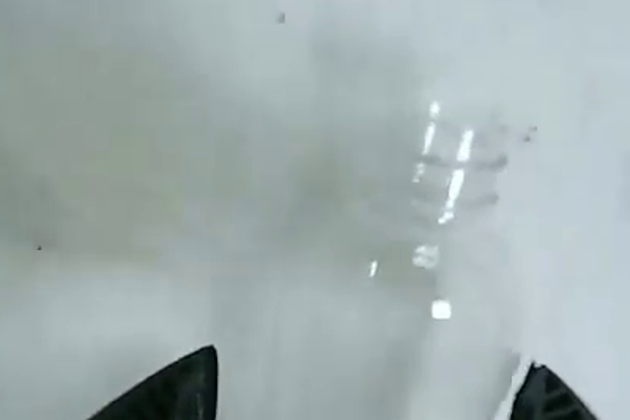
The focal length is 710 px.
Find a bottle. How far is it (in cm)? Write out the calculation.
Pixel: (391, 362)
Edges: (269, 379), (496, 407)
Size in the image = √((496 − 269)² + (407 − 379)²) = 229 px
Real size ≈ 5.5 cm
Distance from the camera = focal length × real size ÷ size in the image = 710 × 5.5 ÷ 229 = 17.1 cm
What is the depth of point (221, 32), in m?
0.144
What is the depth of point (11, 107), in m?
0.149
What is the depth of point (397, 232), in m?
0.158
